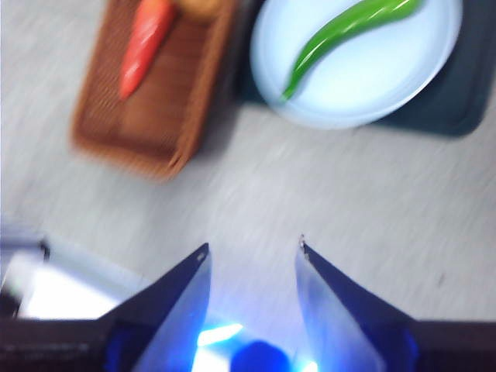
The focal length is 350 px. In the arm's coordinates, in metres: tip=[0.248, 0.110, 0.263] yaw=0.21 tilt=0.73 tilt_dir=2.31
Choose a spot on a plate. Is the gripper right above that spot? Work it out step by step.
Plate: pixel (387, 77)
Going straight down, the gripper lands at: (356, 271)
Gap right in the image ~ 0.044 m
Gap up in the image ~ 0.190 m
Image right, in the arm's axes = (cos(yaw), sin(yaw)) = (cos(0.21), sin(0.21)) = (0.978, 0.208)
Image up, in the arm's axes = (-sin(yaw), cos(yaw)) = (-0.208, 0.978)
Move = gap right * image right + gap up * image up = 0.044 * (0.978, 0.208) + 0.190 * (-0.208, 0.978) = (0.004, 0.195) m
New position = tip + move = (0.248, 0.110) + (0.004, 0.195) = (0.252, 0.305) m
Length of the move = sqrt(0.004**2 + 0.195**2) = 0.195 m
Lined up (within 0.02 m)? 0.195 >= 0.02, so no
